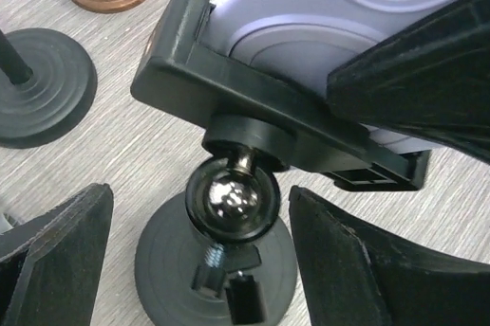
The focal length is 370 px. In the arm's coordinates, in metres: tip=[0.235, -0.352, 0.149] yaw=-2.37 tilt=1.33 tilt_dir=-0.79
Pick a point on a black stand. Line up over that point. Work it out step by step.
Black stand: at (28, 88)
Spot straight below the gripper: (200, 195)
Error right in the picture ≈ -0.140 m
Error up in the picture ≈ 0.125 m
Picture right, in the arm's axes = (cos(yaw), sin(yaw)) = (cos(-2.37), sin(-2.37)) = (-0.717, -0.697)
Picture up, in the arm's axes = (-sin(yaw), cos(yaw)) = (0.697, -0.717)
Move = error right × picture right + error up × picture up = -0.140 × (-0.717, -0.697) + 0.125 × (0.697, -0.717) = (0.188, 0.008) m
New position = tip + move = (0.235, -0.352) + (0.188, 0.008) = (0.423, -0.344) m
Distance to move = √(0.188² + 0.008²) = 0.188 m
Lined up to begin with (within 0.02 m)? 0.188 ≥ 0.02, so no
